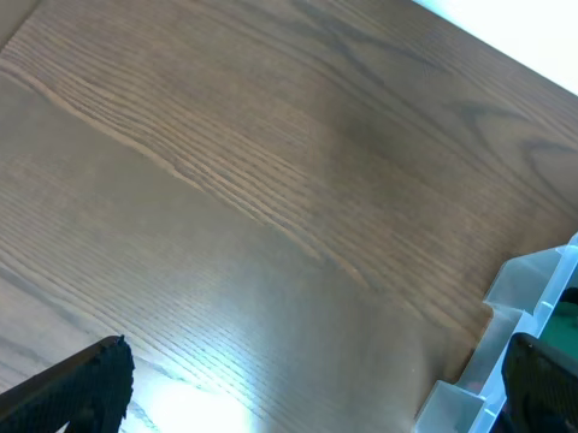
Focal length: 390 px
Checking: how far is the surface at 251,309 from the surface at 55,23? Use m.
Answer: 0.414 metres.
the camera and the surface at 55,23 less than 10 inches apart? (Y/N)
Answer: N.
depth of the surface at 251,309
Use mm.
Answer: 442 millimetres.
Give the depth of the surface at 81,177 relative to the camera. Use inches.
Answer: 17.9 inches.
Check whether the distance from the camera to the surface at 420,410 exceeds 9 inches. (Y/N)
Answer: Y.
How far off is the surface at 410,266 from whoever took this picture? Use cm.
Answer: 45.5 centimetres.
